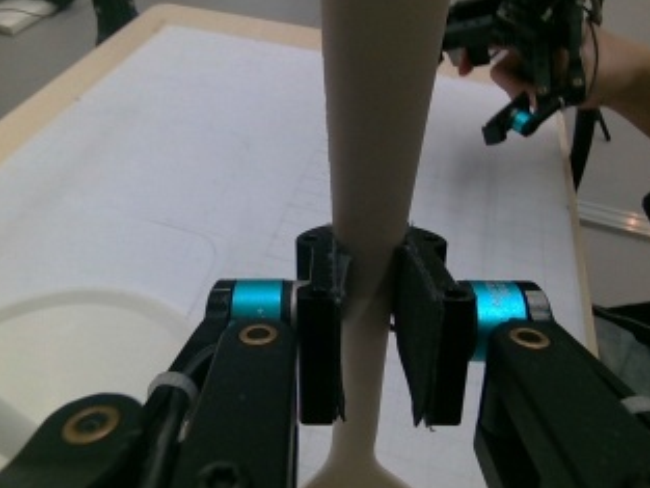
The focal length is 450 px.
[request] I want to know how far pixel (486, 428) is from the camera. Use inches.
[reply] Somewhere near 3.0 in.
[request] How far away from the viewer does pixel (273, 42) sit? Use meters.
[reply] The camera is 0.585 m from pixel (273, 42).
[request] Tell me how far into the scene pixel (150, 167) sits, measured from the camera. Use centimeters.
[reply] I'd say 41.2 cm.
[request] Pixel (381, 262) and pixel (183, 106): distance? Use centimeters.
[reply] 43.9 cm or so.
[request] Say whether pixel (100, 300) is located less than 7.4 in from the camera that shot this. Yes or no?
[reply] no
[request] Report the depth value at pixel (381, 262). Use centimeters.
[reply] Maybe 9.7 cm.
